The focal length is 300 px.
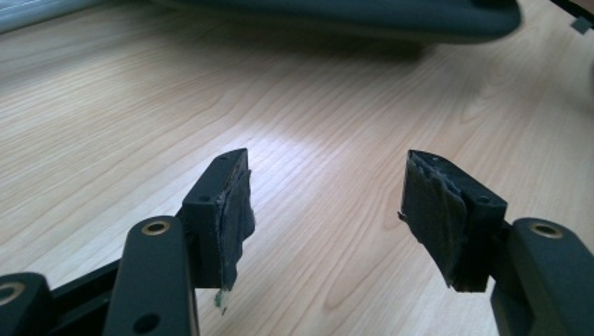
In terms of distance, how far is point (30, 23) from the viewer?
180 mm

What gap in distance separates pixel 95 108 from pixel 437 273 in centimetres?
21.2

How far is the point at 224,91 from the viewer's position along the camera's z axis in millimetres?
195

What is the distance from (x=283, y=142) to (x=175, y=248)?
5.12 inches

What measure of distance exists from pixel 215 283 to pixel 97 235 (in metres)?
0.090

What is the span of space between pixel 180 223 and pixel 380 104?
19.1 cm

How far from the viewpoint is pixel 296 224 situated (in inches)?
6.43

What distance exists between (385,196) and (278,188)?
0.068m

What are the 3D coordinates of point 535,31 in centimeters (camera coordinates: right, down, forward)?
(29.4, -16.6, 36.8)

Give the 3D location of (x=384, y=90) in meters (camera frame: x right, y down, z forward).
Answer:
(0.070, -0.061, 0.238)

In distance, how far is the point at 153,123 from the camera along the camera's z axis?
0.171 metres

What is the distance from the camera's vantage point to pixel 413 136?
0.221 m

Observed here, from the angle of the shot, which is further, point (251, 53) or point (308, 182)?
point (251, 53)

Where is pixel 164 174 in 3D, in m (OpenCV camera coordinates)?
(-0.068, 0.004, 0.158)

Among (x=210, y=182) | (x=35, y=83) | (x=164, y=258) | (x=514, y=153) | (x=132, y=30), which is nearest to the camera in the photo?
(x=164, y=258)

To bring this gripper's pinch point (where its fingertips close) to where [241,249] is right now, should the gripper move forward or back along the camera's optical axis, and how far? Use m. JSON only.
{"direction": "back", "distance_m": 0.020}

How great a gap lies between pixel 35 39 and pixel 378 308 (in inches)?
9.68

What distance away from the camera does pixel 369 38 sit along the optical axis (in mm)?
267

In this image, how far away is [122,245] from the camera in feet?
0.447

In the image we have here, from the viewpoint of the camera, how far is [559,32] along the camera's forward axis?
15.07 inches

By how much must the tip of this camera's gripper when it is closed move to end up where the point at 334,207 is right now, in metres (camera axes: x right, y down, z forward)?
(0.011, 0.017, 0.062)

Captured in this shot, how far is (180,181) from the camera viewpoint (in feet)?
0.518

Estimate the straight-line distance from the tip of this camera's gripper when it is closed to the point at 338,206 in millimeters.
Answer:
67

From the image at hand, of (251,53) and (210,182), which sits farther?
(251,53)

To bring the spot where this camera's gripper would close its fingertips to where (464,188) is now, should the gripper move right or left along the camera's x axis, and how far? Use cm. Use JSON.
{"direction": "right", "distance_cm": 3.3}

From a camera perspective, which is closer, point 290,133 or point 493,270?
point 493,270

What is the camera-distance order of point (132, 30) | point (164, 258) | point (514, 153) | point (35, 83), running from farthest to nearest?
point (514, 153) → point (132, 30) → point (35, 83) → point (164, 258)
